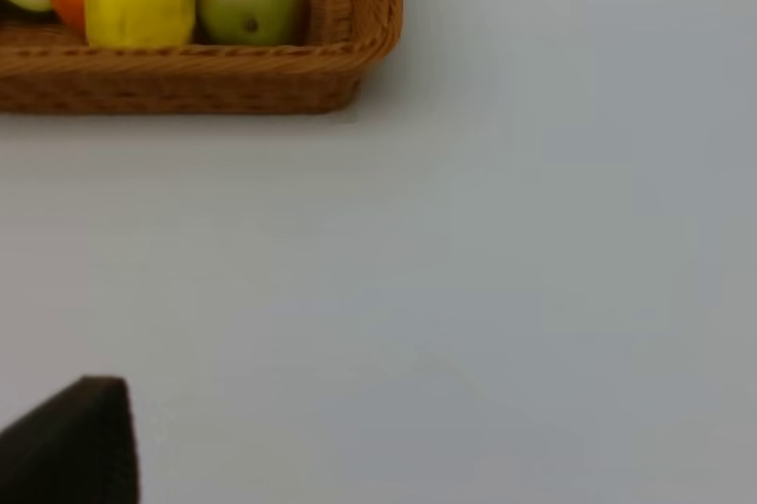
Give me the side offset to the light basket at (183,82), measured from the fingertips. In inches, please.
Left by 6.5 inches

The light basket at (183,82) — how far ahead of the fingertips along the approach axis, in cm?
41.0 centimetres

